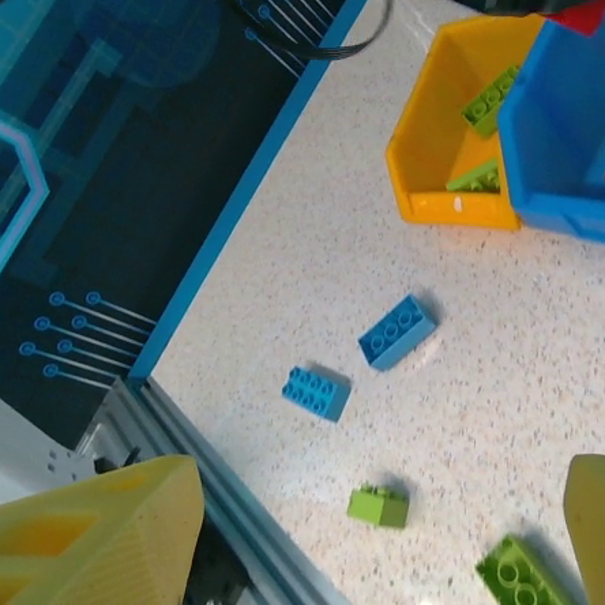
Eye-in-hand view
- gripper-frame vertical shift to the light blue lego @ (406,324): 0.154 m down
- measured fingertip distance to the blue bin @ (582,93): 0.372 m
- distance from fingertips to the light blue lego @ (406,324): 0.351 m
